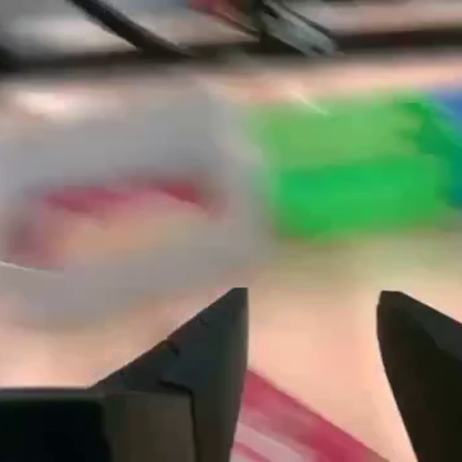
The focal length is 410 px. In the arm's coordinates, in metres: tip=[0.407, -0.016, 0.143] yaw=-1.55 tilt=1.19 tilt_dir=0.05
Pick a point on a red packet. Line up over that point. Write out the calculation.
Red packet: pixel (285, 434)
Spot straight below the gripper: below the image
Error right in the image ≈ -0.010 m
Error up in the image ≈ 0.016 m
Image right, in the arm's axes = (cos(yaw), sin(yaw)) = (cos(-1.55), sin(-1.55)) = (0.021, -1.000)
Image up, in the arm's axes = (-sin(yaw), cos(yaw)) = (1.000, 0.021)
Move = error right × image right + error up × image up = -0.010 × (0.021, -1.000) + 0.016 × (1.000, 0.021) = (0.016, 0.010) m
New position = tip + move = (0.407, -0.016) + (0.016, 0.010) = (0.423, -0.006) m
Length of the move = √(0.016² + 0.010²) = 0.019 m
Already lined up (within 0.02 m)? 0.019 < 0.02, so yes
